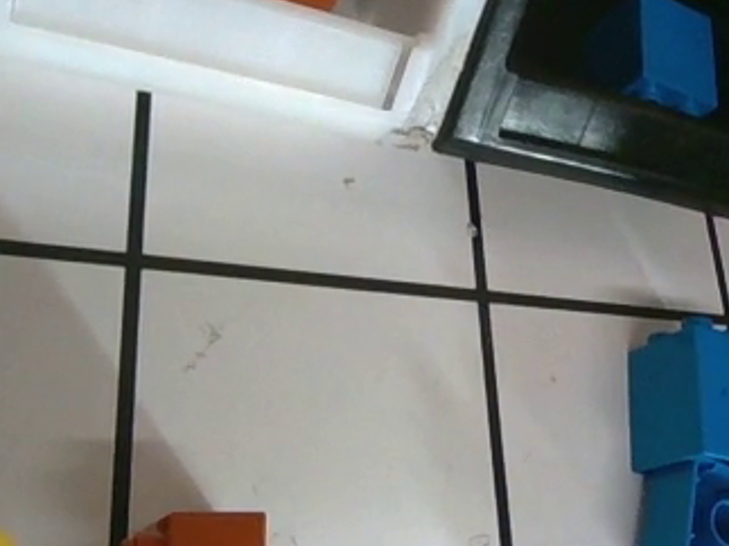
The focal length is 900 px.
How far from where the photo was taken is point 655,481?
25.7 centimetres

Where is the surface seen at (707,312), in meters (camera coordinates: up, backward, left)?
(-0.014, -0.298, -0.118)

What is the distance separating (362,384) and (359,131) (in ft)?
0.218

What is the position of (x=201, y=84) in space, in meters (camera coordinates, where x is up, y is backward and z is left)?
(0.045, -0.217, 0.039)

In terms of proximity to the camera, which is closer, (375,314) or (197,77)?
(197,77)

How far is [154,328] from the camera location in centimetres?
22.3

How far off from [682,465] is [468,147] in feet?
0.357

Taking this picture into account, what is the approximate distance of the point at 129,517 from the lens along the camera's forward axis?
20.6 centimetres

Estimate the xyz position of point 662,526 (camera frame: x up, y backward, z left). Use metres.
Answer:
(-0.072, -0.247, -0.084)

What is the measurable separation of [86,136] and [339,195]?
0.069m

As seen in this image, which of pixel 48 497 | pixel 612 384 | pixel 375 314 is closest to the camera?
pixel 48 497

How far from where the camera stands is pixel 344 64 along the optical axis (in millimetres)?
223

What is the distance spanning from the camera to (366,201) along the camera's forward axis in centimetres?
25.9

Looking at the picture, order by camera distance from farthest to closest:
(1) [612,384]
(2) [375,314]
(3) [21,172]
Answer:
(1) [612,384]
(2) [375,314]
(3) [21,172]

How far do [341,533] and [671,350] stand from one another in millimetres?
111

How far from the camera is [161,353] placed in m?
0.221

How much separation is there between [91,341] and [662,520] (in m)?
0.161

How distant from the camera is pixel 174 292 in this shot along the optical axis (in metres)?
0.228

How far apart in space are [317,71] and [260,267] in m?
0.054

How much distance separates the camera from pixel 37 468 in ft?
0.664

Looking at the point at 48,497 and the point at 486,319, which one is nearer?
the point at 48,497

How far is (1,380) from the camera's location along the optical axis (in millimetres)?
206

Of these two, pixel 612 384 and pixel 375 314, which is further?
pixel 612 384
